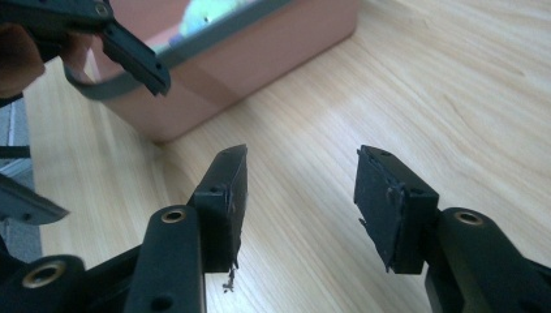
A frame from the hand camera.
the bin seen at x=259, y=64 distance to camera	25 centimetres.
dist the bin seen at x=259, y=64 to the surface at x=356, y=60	9 centimetres.
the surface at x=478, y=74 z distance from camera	23 centimetres.
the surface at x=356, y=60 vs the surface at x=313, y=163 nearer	The surface at x=313, y=163.
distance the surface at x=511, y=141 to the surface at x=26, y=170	161 centimetres.
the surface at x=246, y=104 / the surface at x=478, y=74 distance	20 centimetres.
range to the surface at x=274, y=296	18 centimetres.
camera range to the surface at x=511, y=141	20 centimetres.
